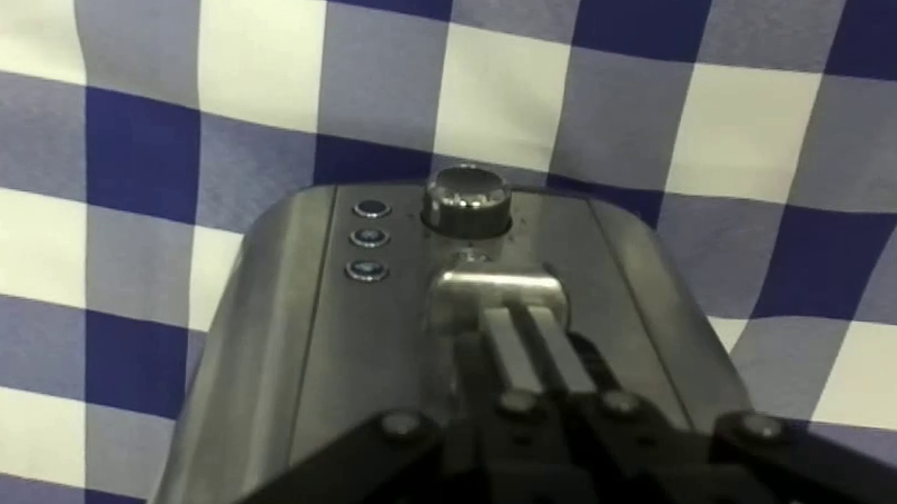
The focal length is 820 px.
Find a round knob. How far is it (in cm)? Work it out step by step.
Position in the image: (470, 191)
Edges: (424, 200), (510, 203)
Apparent size = √((510 − 424)² + (203 − 200)²) = 86 px
True size ≈ 2.3 cm
Depth = focal length × true size ÷ apparent size = 820 × 2.3 ÷ 86 = 21.9 cm
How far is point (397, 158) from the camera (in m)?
0.285
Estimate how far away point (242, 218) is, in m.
0.298
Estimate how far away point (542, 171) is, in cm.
28.4
